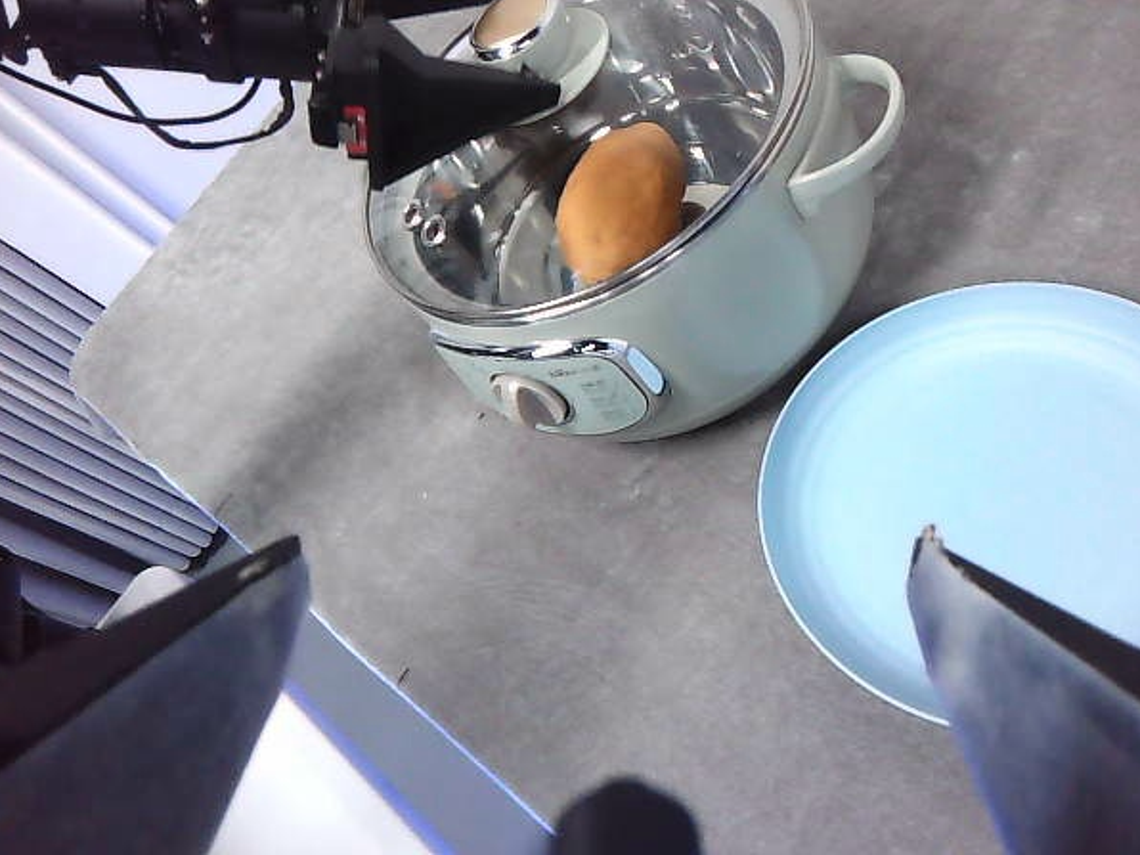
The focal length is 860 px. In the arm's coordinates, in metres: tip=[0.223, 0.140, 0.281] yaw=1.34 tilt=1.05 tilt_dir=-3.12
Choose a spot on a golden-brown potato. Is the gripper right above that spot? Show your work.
Golden-brown potato: at (620, 197)
Where the gripper would land: (872, 840)
Offset right in the picture ≈ -0.062 m
Offset up in the picture ≈ 0.274 m
Picture right, in the arm's axes = (cos(yaw), sin(yaw)) = (cos(1.34), sin(1.34)) = (0.229, 0.973)
Picture up, in the arm's axes = (-sin(yaw), cos(yaw)) = (-0.973, 0.229)
Move = offset right * picture right + offset up * picture up = -0.062 * (0.229, 0.973) + 0.274 * (-0.973, 0.229) = (-0.281, 0.002) m
Target = tip + move = (0.223, 0.140) + (-0.281, 0.002) = (-0.058, 0.142) m
Distance to move = sqrt((-0.281)^2 + 0.002^2) = 0.281 m
Lined up (within 0.02 m)? 0.281 >= 0.02, so no
